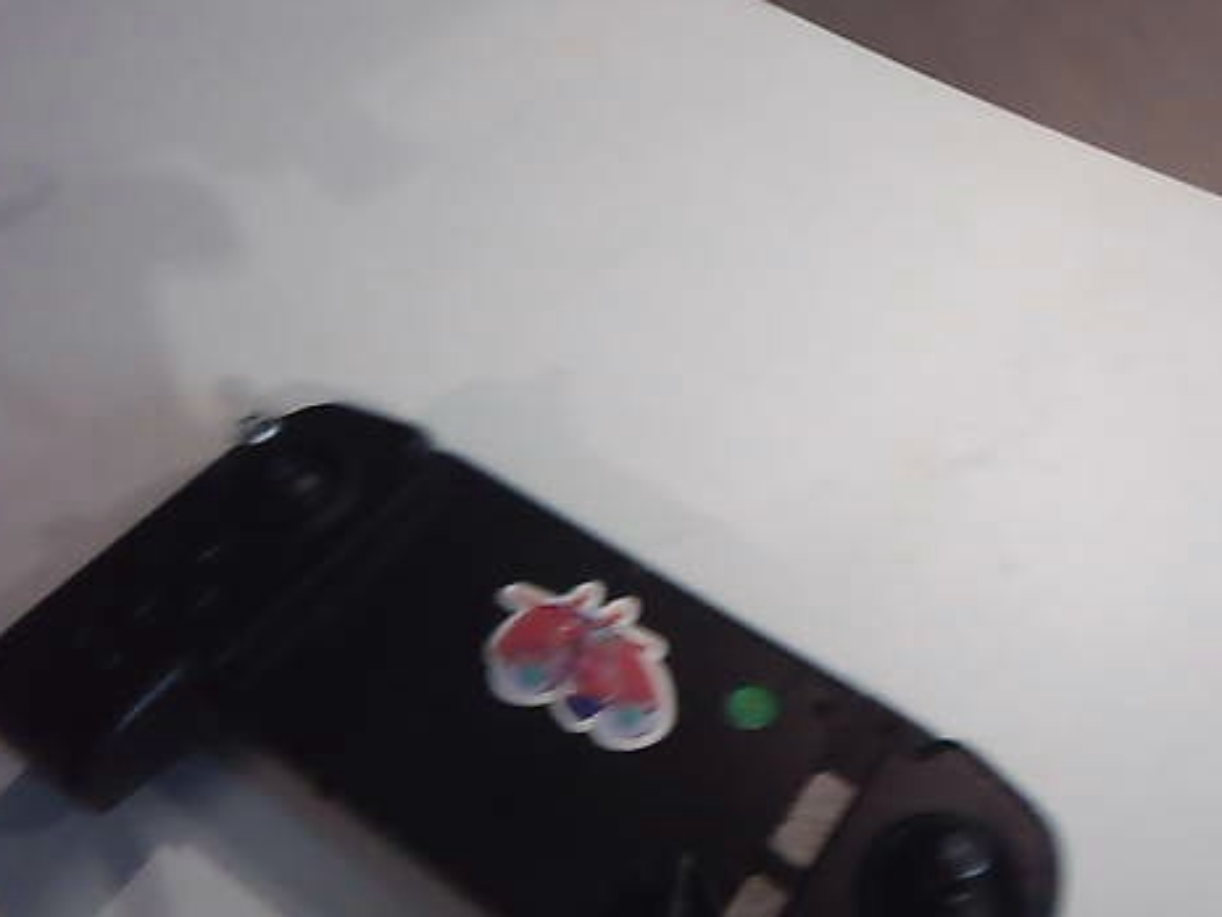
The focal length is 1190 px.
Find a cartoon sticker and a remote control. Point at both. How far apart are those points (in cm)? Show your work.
Cartoon sticker: at (575, 654), depth ≈ 26.2 cm
Remote control: at (348, 602), depth ≈ 26.7 cm
Offset in the image plane ≈ 5.2 cm
Depth offset = 26.7 - 26.2 = 0.5 cm
Distance = sqrt(offset in the image plane^2 + depth offset^2) = sqrt(5.2^2 + 0.5^2) = 5.2 cm
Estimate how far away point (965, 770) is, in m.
0.24
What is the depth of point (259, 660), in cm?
25.4
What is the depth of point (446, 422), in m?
0.33
